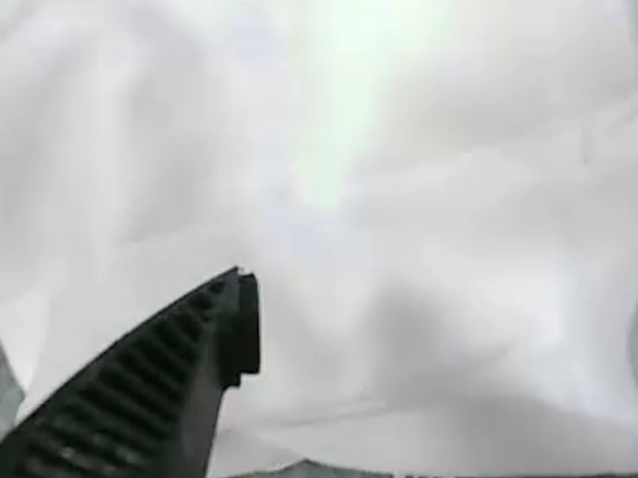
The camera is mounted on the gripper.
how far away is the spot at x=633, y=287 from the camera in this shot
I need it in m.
About 0.146 m.
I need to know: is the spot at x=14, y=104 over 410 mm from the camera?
No.
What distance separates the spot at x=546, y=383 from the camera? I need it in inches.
About 6.2 in.
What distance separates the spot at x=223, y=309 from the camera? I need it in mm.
About 122 mm.
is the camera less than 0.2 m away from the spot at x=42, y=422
Yes.
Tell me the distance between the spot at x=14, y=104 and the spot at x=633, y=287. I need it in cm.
About 15.8 cm.
